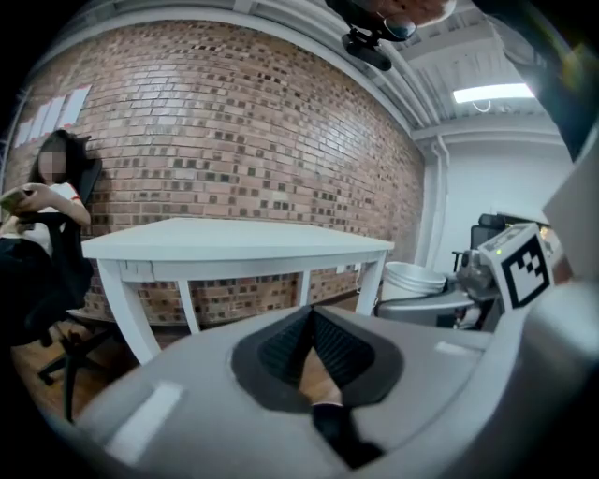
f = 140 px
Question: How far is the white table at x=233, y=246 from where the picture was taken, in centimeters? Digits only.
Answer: 18.7

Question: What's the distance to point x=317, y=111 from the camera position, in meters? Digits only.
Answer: 0.801

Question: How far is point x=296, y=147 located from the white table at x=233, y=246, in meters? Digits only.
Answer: 0.827

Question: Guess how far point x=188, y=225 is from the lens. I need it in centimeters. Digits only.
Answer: 33.3

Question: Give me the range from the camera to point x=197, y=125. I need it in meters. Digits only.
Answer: 0.496

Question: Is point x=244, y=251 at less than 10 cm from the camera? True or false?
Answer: false

